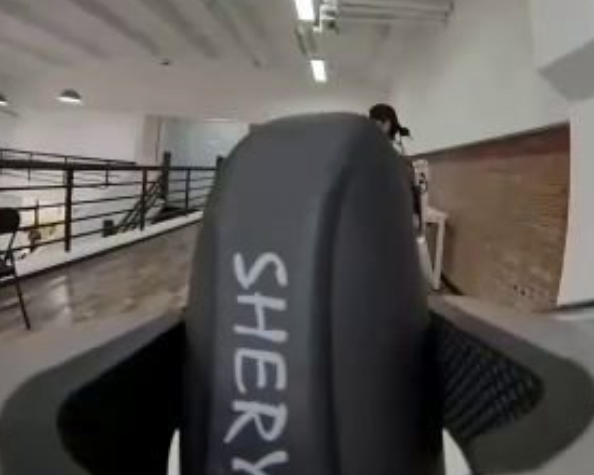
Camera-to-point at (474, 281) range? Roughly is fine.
~2.4 metres.

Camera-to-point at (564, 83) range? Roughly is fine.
~1.0 metres.

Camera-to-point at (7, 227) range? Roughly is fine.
~1.4 metres.

